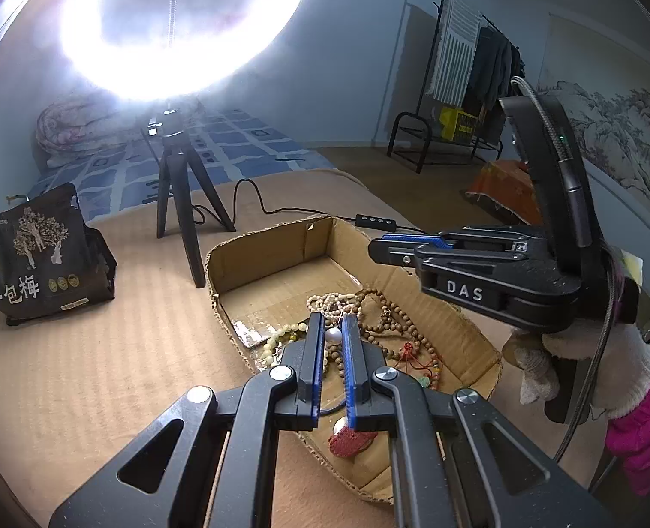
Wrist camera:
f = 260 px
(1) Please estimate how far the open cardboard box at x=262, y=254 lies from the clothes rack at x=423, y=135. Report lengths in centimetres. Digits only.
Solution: 175.3
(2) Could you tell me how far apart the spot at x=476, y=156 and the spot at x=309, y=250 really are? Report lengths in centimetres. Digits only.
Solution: 312.6
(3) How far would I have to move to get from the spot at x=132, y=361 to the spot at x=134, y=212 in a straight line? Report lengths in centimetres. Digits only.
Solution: 29.7
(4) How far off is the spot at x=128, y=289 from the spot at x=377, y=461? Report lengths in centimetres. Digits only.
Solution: 32.3
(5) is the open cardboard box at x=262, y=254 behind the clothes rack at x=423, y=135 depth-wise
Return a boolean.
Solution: false
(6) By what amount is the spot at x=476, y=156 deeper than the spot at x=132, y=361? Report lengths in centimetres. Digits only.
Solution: 236.0
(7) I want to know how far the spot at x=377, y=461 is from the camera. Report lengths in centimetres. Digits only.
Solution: 16.5
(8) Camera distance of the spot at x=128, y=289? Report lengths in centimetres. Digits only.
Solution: 26.0
